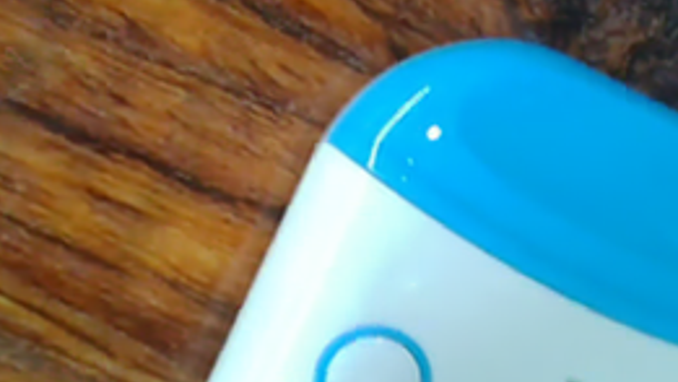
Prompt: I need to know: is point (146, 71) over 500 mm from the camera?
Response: nope

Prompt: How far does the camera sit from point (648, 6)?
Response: 300 mm

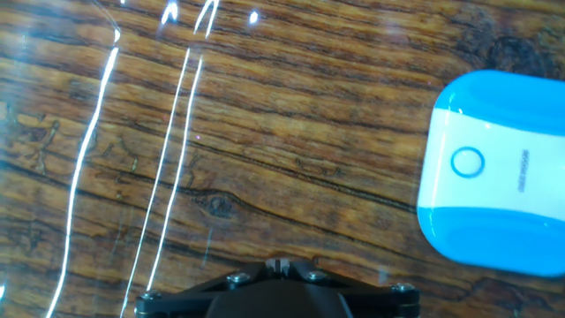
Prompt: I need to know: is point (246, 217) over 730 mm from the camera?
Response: nope

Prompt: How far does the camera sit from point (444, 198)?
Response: 333 mm

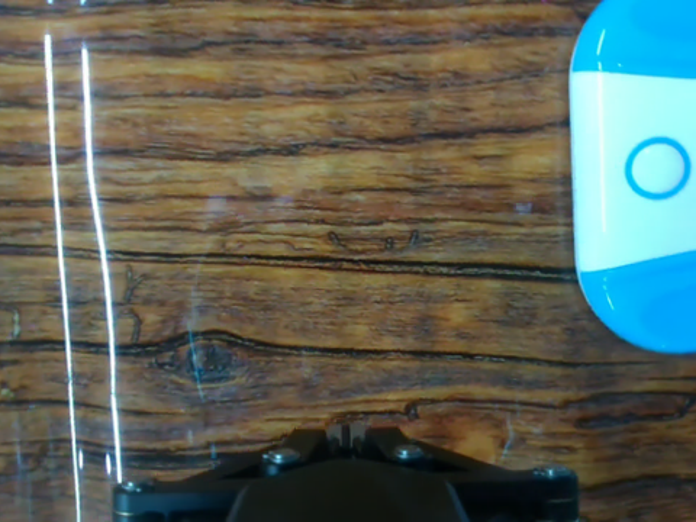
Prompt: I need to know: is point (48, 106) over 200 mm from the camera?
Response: yep

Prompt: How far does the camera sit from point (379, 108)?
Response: 302 mm

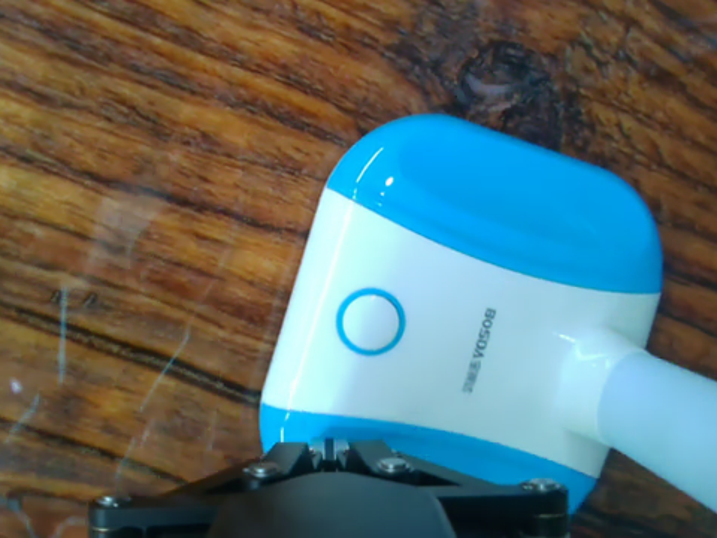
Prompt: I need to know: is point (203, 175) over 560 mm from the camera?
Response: nope

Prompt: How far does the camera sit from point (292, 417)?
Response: 264 mm

